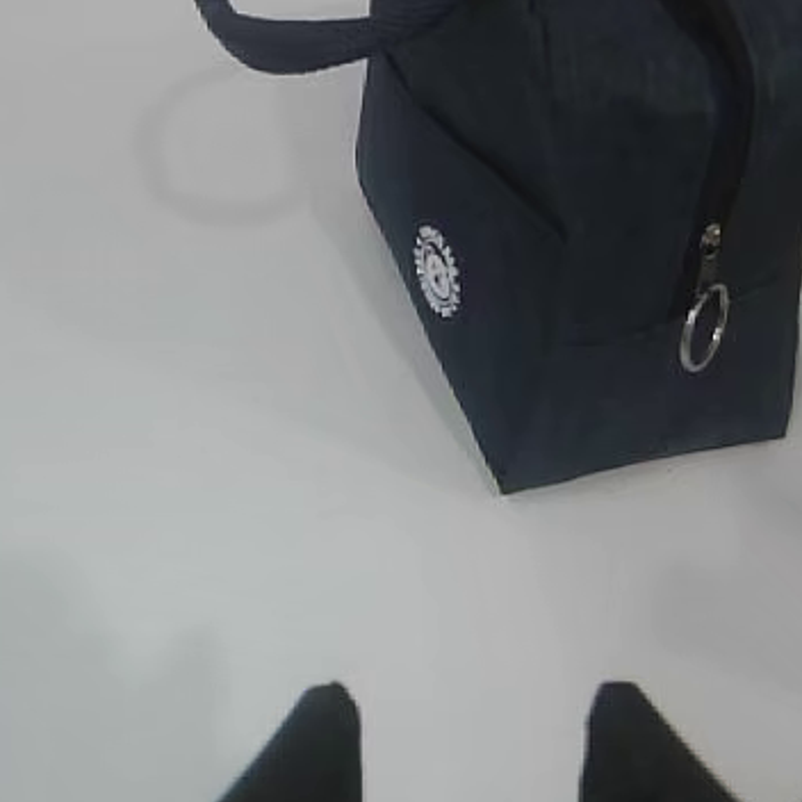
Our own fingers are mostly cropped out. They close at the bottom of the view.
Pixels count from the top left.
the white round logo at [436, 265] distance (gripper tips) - 30.7 cm.
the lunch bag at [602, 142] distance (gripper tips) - 23.7 cm.
